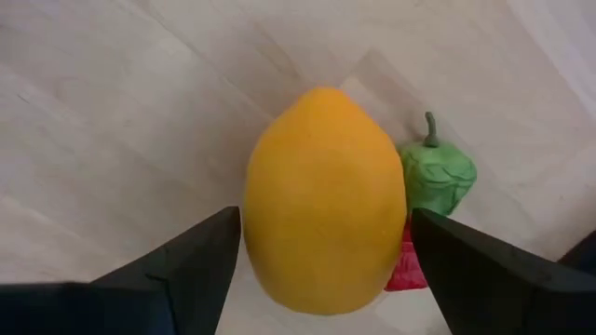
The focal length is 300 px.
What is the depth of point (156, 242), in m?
0.13
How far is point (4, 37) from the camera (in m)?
0.10
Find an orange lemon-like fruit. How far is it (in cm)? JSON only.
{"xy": [326, 187], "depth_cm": 8.5}
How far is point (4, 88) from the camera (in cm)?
10.7
